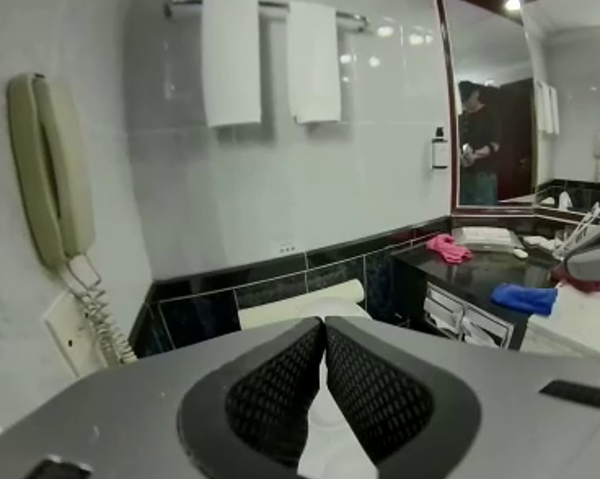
### Checking: how far is the spot at x=511, y=113 from my camera right now, in cm?
73.3 cm

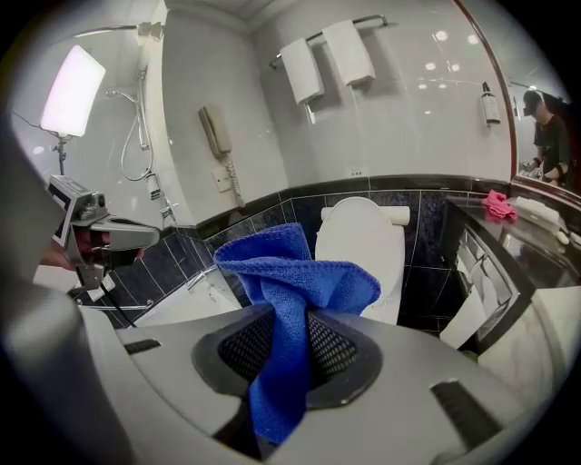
### Checking: how far is the spot at x=171, y=288 from my camera right now, in cm?
87.5 cm

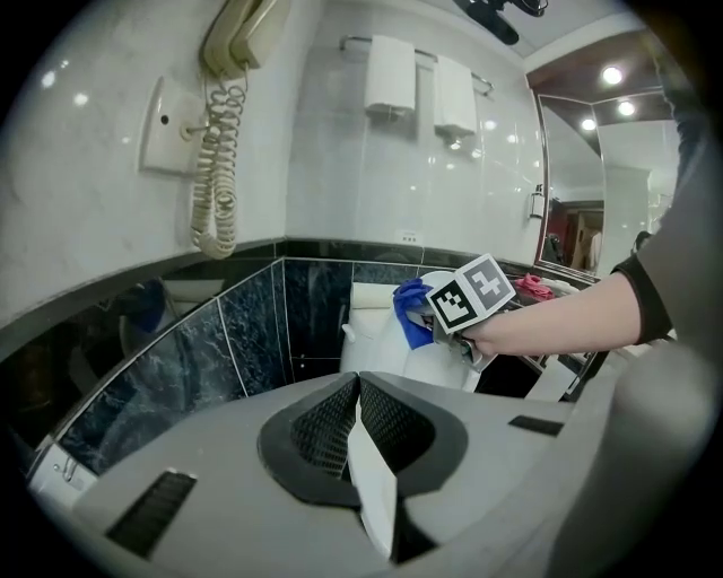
### Checking: how far is the spot at x=247, y=306 from my camera right now, in cm?
29.0 cm

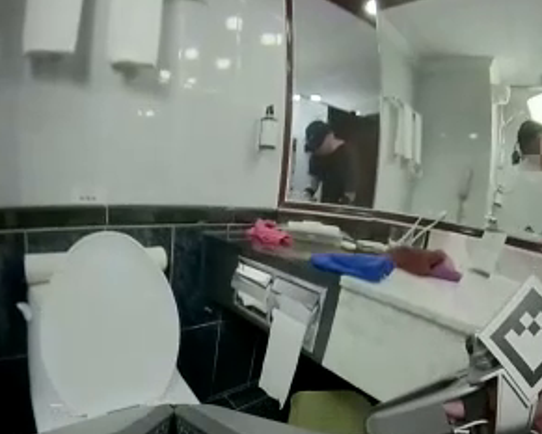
### Checking: how far is the spot at x=194, y=349 from my camera right now, in cm?
101.0 cm

